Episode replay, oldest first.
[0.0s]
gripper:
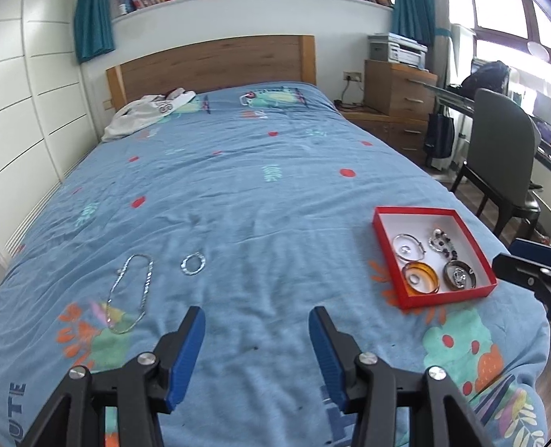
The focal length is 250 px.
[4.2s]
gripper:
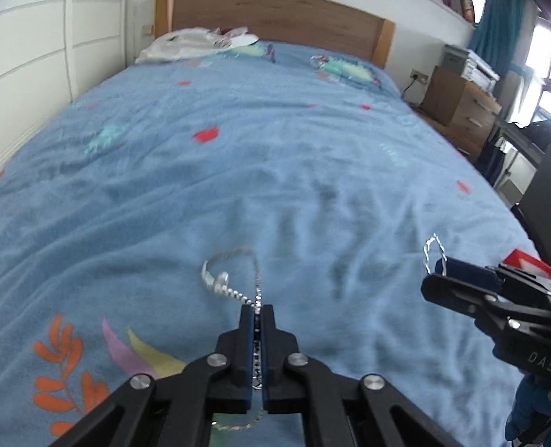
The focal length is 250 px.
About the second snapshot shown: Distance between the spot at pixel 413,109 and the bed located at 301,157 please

Around 160.8 cm, point to point.

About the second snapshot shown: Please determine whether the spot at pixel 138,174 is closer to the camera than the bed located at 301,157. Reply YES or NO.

YES.

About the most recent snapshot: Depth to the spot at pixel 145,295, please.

16.4 cm from the camera.

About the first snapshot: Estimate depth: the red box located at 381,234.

41.3 cm.

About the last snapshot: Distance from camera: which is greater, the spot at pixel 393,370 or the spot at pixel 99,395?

That would be the spot at pixel 393,370.

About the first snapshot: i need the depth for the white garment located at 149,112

It's roughly 121.8 cm from the lens.

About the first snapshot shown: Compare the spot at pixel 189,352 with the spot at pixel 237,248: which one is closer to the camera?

Going with the spot at pixel 189,352.

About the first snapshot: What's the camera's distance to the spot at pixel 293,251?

Somewhere near 40.3 cm.

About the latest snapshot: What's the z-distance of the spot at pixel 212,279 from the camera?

It's about 18.6 cm away.

